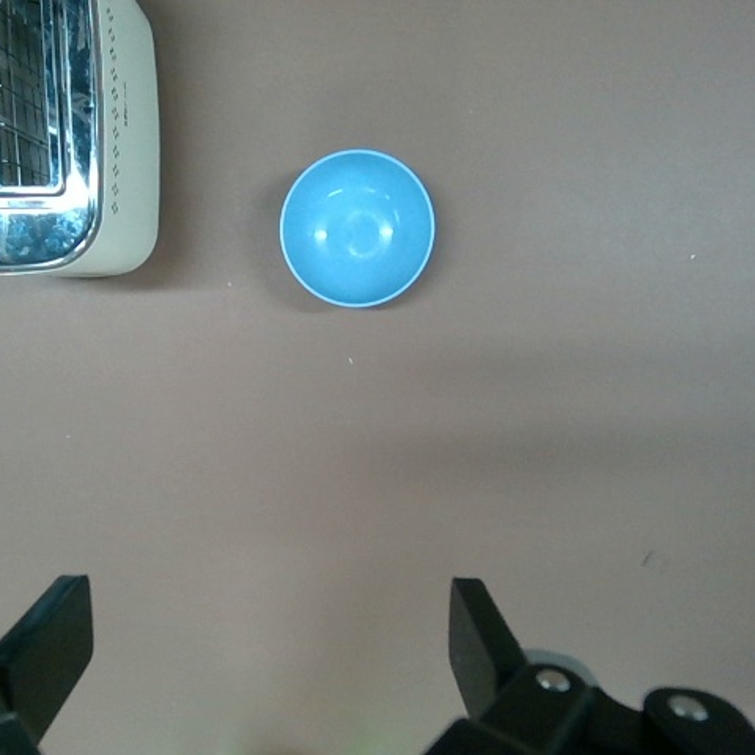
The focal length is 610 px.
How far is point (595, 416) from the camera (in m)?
0.60
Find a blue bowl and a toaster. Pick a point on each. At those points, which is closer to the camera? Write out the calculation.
Blue bowl: pixel (357, 227), depth ≈ 56.3 cm
Toaster: pixel (14, 106), depth ≈ 43.1 cm
Depths: 43.1 < 56.3
Answer: toaster
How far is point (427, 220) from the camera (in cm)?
53.5
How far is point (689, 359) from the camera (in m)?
0.60
